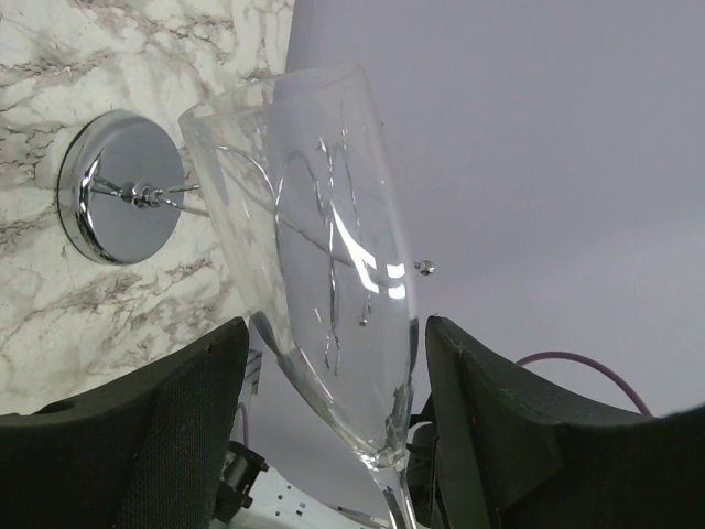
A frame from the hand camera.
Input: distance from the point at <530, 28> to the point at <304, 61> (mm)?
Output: About 367 millimeters.
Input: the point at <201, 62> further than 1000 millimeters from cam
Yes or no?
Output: No.
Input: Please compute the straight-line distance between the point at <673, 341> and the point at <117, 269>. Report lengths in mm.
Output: About 786 millimeters.
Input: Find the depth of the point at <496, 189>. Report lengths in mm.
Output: About 702 millimeters.
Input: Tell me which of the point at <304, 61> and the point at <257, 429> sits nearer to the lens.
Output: The point at <304, 61>.
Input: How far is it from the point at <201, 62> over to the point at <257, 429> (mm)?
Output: About 686 millimeters.
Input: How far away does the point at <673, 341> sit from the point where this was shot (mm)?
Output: About 671 millimeters.
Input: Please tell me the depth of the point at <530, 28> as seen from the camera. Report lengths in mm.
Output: About 658 millimeters.
